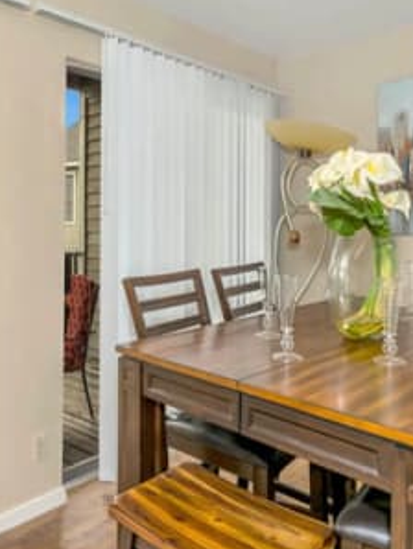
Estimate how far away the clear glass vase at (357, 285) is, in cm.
180.6
